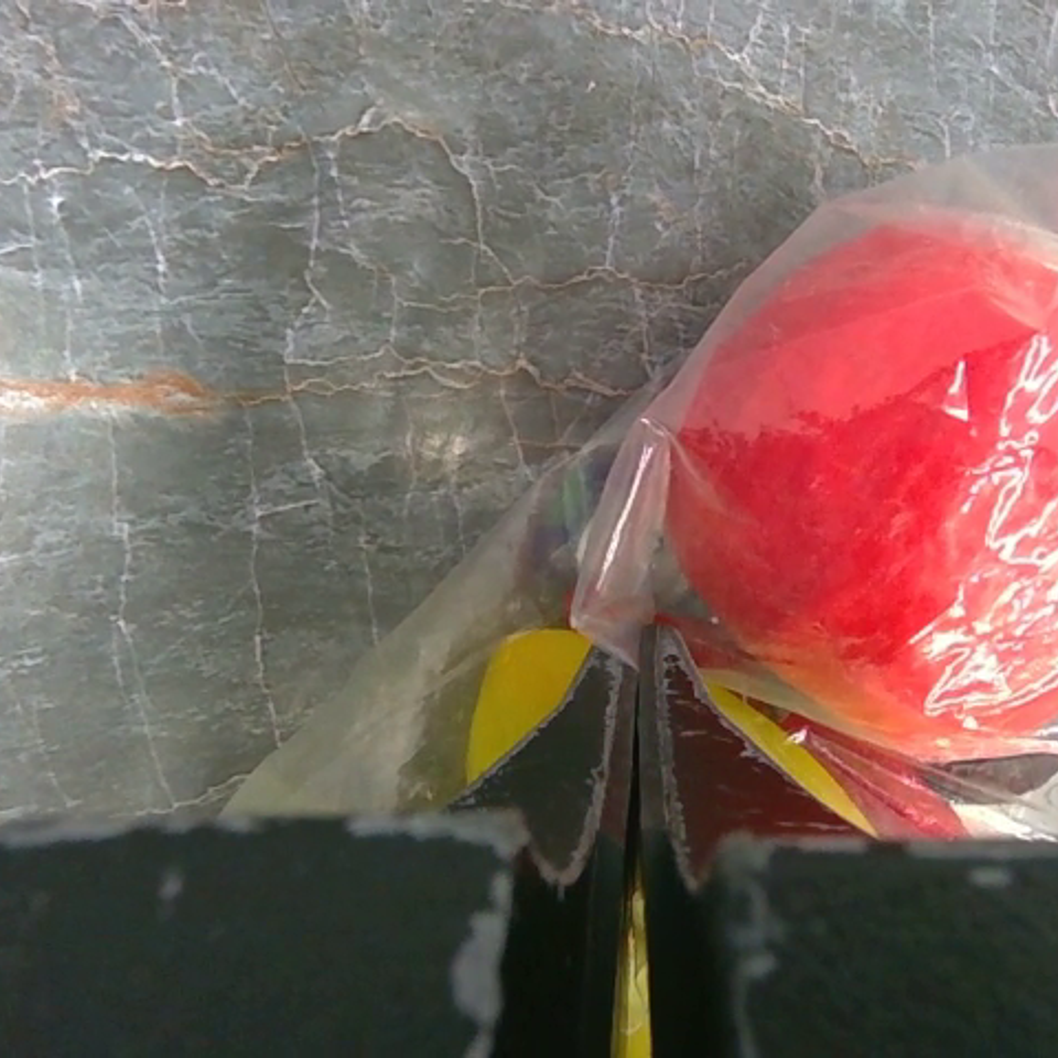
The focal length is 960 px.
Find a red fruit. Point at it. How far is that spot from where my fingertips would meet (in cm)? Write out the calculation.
Where the fingertips would meet: pixel (639, 651), depth ≈ 14.9 cm
Red fruit: pixel (937, 468), depth ≈ 12.4 cm
Forward = object depth − fingertip depth = 12.4 − 14.9 = -2.5 cm
Right of the fingertips ≈ 3.9 cm
Down from the fingertips ≈ -2.7 cm
Distance = √(forward² + right² + down²) = √((-2.5)² + 3.9² + (-2.7)²) = 5.4 cm
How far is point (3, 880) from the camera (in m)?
0.033
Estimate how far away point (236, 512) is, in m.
0.146
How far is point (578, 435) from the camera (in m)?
0.170
